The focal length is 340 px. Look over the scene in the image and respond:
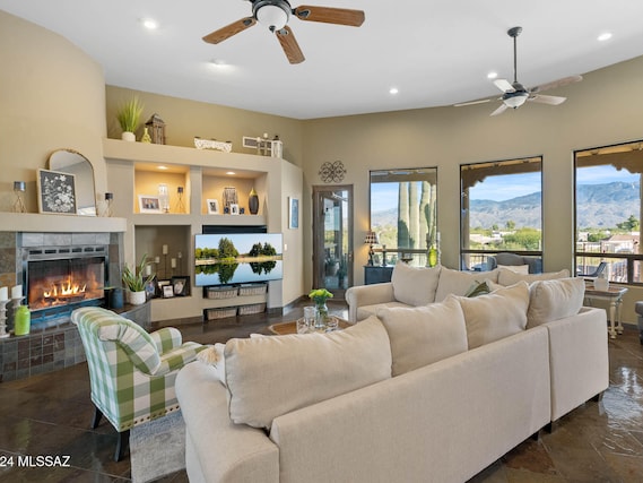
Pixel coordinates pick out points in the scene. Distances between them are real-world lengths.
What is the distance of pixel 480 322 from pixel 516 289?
0.58m

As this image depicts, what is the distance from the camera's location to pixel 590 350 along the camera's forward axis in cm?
245

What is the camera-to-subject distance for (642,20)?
3612 mm

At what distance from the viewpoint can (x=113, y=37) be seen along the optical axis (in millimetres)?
4043

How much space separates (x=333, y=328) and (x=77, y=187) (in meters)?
3.68

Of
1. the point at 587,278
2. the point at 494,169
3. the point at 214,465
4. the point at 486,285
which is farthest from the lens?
the point at 494,169

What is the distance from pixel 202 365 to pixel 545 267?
5708 mm

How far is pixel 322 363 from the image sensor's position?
1318mm

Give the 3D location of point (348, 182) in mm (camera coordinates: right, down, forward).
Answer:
(549, -1168, 6785)

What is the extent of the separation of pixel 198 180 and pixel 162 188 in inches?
25.6

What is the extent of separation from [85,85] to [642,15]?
6481mm

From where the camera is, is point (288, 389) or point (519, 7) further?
point (519, 7)

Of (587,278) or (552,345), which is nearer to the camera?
(552,345)

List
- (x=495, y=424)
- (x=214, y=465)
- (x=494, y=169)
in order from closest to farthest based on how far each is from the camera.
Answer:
1. (x=214, y=465)
2. (x=495, y=424)
3. (x=494, y=169)

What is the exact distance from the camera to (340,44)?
4.14m

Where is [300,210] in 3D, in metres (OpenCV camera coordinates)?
(-0.42, -0.61, 6.87)

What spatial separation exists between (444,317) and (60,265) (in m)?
4.41

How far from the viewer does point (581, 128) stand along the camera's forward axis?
16.5ft

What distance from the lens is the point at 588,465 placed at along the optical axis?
1918 millimetres

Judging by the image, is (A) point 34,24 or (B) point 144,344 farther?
(A) point 34,24

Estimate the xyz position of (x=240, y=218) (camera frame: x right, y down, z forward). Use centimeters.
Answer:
(-134, -37, 573)

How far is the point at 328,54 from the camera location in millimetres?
4383

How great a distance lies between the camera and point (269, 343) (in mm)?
1284
